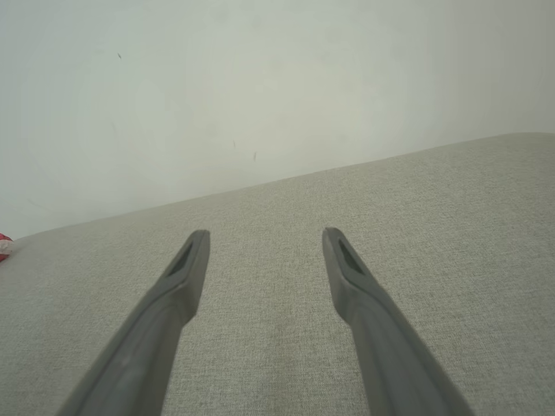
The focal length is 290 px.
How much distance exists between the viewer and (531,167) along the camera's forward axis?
30.5cm

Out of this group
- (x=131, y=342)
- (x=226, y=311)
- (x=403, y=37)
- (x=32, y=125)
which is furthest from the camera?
(x=32, y=125)

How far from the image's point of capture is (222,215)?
14.76 inches

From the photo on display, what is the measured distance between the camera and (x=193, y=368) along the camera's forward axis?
0.193 meters

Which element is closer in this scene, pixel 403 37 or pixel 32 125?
pixel 403 37

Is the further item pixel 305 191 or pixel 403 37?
pixel 403 37

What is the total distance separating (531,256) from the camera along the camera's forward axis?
20.1 cm

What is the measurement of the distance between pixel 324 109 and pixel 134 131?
0.381 metres

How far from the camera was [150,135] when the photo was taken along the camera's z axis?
0.593 m

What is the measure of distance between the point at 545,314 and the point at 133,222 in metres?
0.478

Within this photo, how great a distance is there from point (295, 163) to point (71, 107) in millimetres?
467

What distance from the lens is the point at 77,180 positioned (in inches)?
26.01

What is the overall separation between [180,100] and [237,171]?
0.563ft

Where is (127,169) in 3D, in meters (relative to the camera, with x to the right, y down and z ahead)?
(-0.331, -0.085, 0.633)

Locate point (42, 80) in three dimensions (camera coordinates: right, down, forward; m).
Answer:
(-0.463, -0.252, 0.564)

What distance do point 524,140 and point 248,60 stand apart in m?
0.434

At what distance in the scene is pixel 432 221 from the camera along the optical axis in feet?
0.856

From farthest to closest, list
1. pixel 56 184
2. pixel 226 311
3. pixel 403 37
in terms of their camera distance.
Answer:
1. pixel 56 184
2. pixel 403 37
3. pixel 226 311

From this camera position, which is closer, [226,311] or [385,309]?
[385,309]

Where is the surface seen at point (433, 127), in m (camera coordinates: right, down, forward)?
(0.288, -0.148, 0.532)

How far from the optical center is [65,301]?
293 mm

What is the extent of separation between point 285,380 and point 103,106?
0.619 metres

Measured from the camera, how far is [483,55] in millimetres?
473
